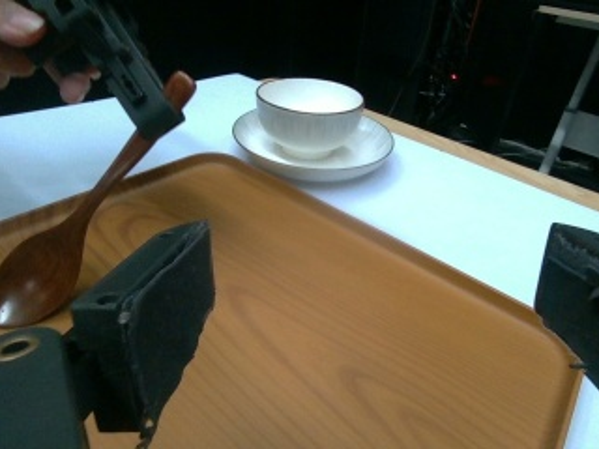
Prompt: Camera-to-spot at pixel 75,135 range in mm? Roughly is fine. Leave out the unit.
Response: 475

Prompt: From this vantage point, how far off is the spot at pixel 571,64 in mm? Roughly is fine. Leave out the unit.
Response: 1512

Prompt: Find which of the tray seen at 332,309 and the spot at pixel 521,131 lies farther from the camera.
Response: spot at pixel 521,131

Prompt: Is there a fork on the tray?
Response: No, there is no fork on the tray.

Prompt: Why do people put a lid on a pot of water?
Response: A lid keeps the heat in so the water boils faster.

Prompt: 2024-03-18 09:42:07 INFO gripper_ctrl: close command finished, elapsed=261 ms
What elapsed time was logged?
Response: The logged elapsed time was 261 ms.

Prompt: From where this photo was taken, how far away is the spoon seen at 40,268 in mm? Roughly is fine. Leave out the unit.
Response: 267

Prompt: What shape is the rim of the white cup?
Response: The rim of the cup is round.

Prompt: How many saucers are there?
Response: Just one.

